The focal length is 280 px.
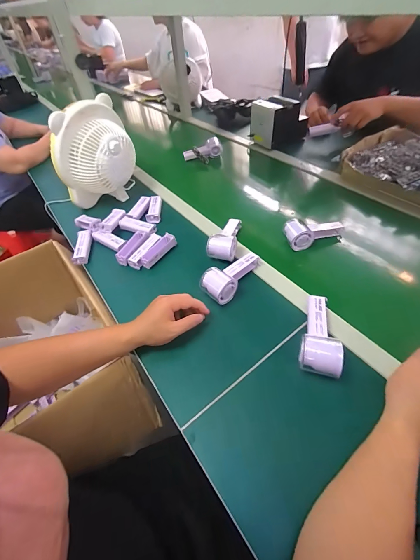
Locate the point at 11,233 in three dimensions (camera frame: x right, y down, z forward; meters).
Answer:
(-0.957, -0.237, 1.301)

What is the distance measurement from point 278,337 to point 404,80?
108.3cm

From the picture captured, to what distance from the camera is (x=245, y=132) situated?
1169 millimetres

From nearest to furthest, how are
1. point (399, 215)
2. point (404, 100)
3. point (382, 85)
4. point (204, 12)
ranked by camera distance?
point (204, 12) < point (399, 215) < point (404, 100) < point (382, 85)

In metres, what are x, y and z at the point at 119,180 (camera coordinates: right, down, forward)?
(-0.270, -0.302, 0.797)

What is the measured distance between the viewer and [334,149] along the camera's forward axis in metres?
0.99

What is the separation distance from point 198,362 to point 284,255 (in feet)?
3.66

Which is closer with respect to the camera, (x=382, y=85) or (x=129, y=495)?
(x=129, y=495)

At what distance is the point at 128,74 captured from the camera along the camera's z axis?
1.96 meters

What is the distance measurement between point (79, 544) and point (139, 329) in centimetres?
30.7

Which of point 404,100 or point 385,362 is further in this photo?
point 404,100

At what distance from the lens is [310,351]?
46.8 cm

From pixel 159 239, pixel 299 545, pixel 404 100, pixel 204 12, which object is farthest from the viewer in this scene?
pixel 404 100

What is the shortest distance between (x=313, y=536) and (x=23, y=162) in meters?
1.34

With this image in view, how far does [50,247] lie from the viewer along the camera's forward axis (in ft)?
2.41

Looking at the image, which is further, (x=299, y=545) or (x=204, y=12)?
(x=204, y=12)

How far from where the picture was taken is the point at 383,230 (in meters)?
2.09

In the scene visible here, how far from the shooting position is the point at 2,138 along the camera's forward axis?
1.14 m

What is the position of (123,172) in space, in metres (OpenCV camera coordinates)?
(-0.257, -0.323, 0.783)

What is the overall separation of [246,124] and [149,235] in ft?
2.62

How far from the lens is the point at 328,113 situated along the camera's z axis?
1.07 metres

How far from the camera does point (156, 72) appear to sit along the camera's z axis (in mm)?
1929

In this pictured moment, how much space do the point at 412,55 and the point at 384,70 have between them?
85 millimetres
